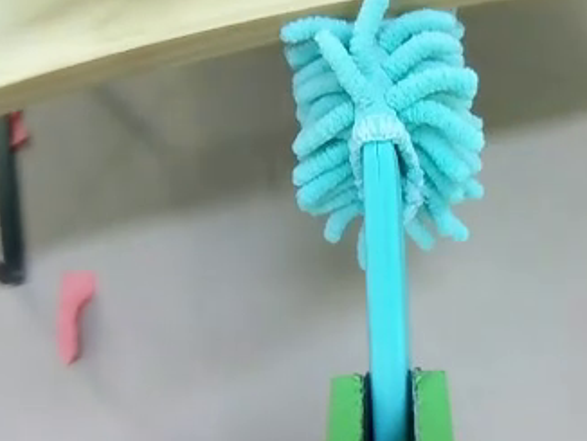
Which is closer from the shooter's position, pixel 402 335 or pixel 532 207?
pixel 402 335

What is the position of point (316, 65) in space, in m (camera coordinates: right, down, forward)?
(0.006, -0.045, 0.187)

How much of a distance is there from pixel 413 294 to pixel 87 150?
0.195 metres

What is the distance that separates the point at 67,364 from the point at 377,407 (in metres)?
0.221

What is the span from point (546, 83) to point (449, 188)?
0.747ft

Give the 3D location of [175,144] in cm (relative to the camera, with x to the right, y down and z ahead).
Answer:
(-6.5, -4.2, 35.7)

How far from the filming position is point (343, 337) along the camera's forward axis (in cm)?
31.8

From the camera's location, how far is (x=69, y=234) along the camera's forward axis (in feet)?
1.108

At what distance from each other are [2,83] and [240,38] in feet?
0.246

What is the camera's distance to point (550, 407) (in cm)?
30.4

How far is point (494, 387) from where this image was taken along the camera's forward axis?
1.010 ft

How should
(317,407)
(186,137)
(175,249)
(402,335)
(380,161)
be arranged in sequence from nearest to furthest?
1. (402,335)
2. (380,161)
3. (317,407)
4. (175,249)
5. (186,137)

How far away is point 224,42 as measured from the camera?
19.6 cm

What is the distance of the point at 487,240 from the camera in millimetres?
336

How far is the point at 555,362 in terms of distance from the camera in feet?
1.023

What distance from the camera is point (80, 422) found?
11.92 inches

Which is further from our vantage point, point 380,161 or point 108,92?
point 108,92

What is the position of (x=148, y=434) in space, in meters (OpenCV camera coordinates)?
(-0.071, 0.103, 0.301)

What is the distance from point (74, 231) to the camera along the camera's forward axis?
33.9 cm

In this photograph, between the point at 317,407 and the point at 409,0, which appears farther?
the point at 317,407

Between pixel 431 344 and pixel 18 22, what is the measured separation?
9.31 inches

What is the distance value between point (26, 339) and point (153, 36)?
19.8 centimetres

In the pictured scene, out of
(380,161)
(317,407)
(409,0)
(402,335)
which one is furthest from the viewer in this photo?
(317,407)
